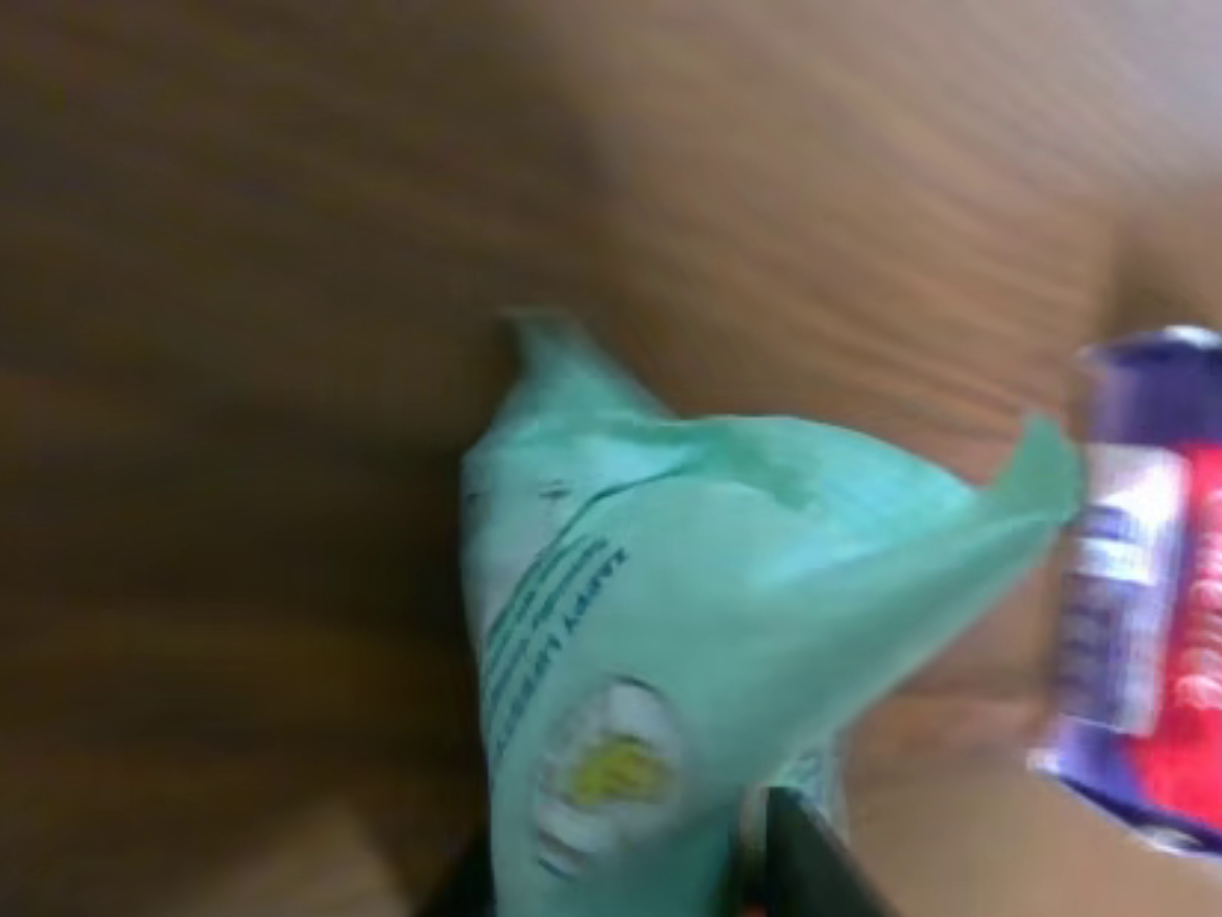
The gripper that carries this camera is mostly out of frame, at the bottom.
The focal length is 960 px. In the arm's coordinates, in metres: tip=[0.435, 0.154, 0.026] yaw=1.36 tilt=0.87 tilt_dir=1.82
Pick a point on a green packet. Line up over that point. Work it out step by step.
Green packet: at (729, 566)
Going straight down, the gripper lands at: (622, 880)
Gap right in the image ≈ 0.000 m
Gap up in the image ≈ 0.033 m
Image right, in the arm's axes = (cos(yaw), sin(yaw)) = (cos(1.36), sin(1.36)) = (0.209, 0.978)
Image up, in the arm's axes = (-sin(yaw), cos(yaw)) = (-0.978, 0.209)
Move = gap right × image right + gap up × image up = 0.000 × (0.209, 0.978) + 0.033 × (-0.978, 0.209) = (-0.032, 0.007) m
Target = tip + move = (0.435, 0.154) + (-0.032, 0.007) = (0.403, 0.161) m
Distance to move = √((-0.032)² + 0.007²) = 0.033 m
Lined up before the move (within 0.02 m)? 0.033 ≥ 0.02, so no
